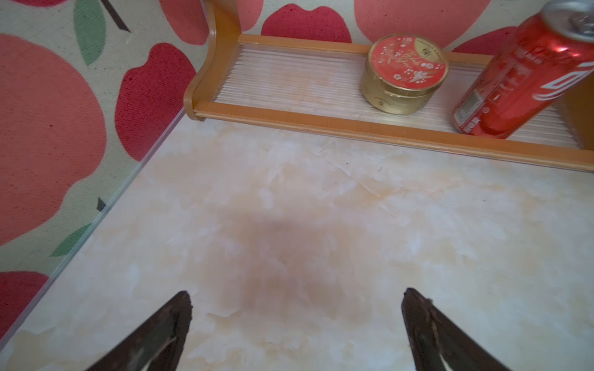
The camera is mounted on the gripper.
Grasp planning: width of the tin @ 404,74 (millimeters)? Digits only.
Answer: 89
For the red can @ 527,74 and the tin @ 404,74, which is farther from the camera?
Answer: tin
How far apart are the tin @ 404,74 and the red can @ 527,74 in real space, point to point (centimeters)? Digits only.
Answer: 10.4
